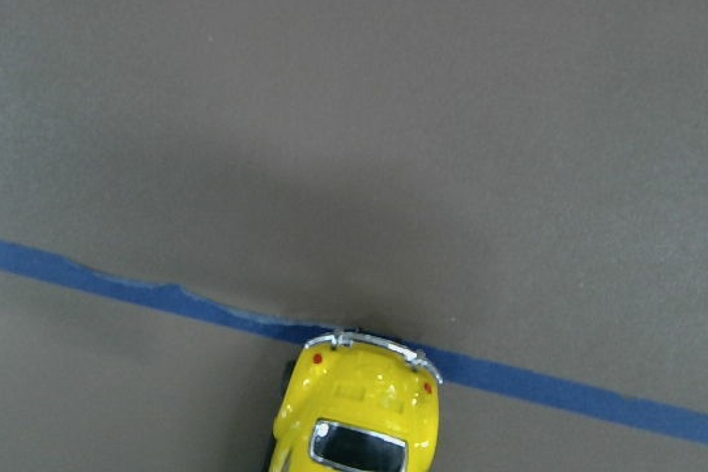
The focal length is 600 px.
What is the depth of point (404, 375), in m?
0.173
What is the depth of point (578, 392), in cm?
19.4
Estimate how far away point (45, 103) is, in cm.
19.9
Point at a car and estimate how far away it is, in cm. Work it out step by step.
Location: (359, 409)
Endpoints: (281, 401), (438, 401)
Size in pixels = 438 - 281 = 157 px
True size ~ 4.5 cm
Depth = focal length * true size / size in pixels = 600 * 4.5 / 157 = 17.2 cm
